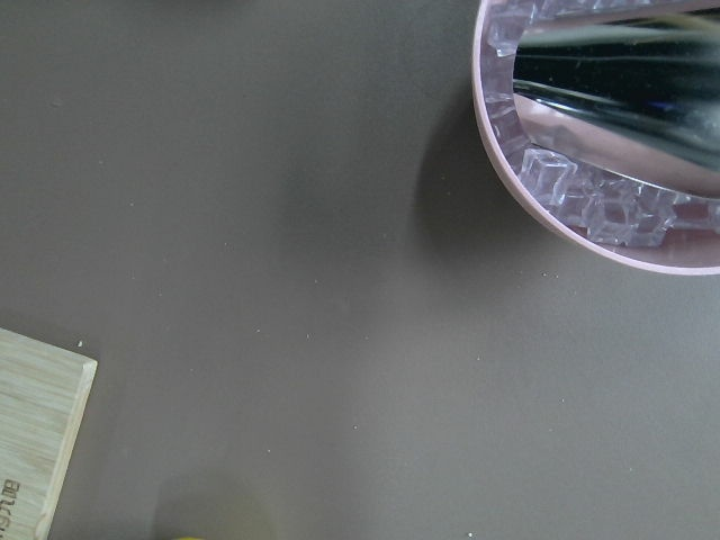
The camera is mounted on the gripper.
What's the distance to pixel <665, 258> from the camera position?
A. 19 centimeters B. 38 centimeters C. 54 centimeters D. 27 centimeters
D. 27 centimeters

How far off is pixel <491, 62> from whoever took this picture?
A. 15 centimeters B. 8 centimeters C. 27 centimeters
C. 27 centimeters

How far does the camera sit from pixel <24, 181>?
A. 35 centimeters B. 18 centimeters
A. 35 centimeters

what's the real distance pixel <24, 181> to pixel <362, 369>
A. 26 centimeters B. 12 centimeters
A. 26 centimeters

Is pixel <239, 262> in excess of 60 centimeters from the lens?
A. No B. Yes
A. No

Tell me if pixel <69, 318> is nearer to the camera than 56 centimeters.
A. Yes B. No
A. Yes

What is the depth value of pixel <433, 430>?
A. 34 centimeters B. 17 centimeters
A. 34 centimeters

